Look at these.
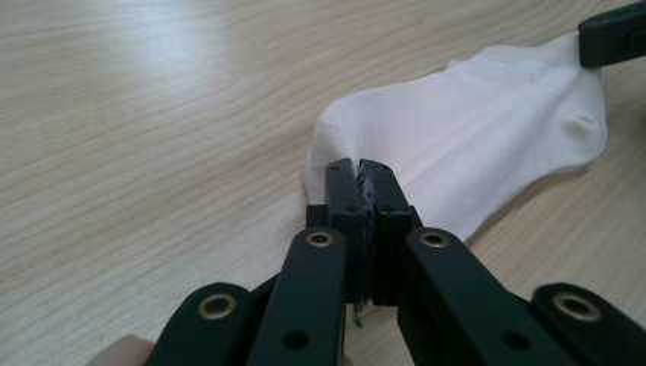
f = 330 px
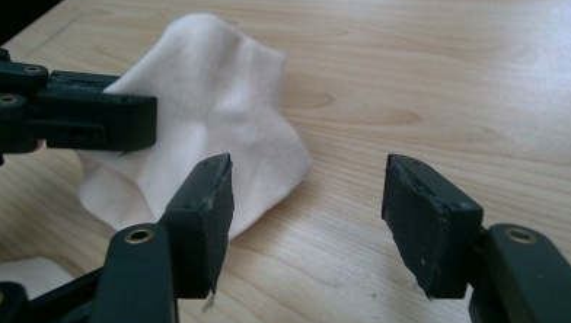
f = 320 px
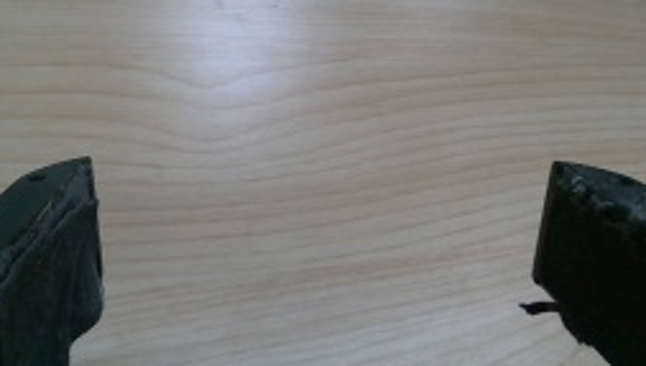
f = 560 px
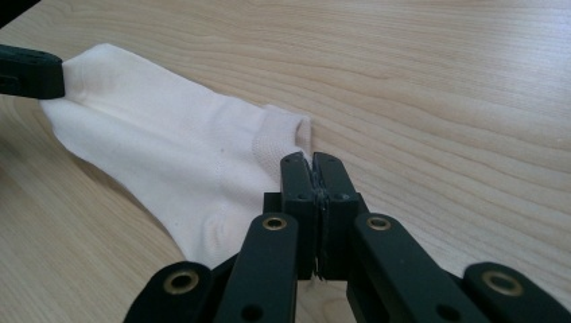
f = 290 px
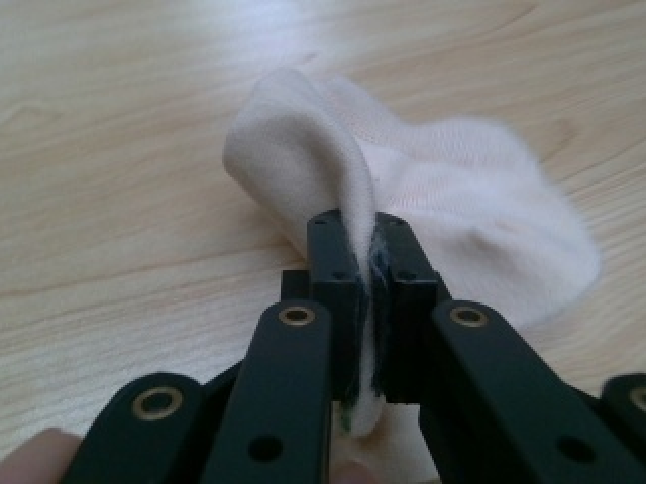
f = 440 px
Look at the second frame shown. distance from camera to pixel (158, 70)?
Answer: ~0.112 meters
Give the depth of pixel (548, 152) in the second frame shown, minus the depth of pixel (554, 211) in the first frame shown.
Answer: -0.034 meters
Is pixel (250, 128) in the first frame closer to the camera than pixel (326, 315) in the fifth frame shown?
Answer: No
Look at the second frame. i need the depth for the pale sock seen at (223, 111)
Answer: ~0.121 meters
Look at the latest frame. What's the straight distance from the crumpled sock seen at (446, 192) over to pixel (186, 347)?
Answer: ~0.078 meters
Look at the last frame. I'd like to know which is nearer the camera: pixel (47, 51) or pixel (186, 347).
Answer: Pixel (186, 347)
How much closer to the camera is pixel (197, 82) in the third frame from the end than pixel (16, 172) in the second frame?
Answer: 0.044 meters
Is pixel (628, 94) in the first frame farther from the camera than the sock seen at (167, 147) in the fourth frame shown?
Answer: Yes
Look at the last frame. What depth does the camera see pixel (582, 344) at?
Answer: ~0.117 meters
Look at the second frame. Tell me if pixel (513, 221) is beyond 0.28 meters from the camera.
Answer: No
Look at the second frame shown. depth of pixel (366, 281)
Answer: ~0.125 meters
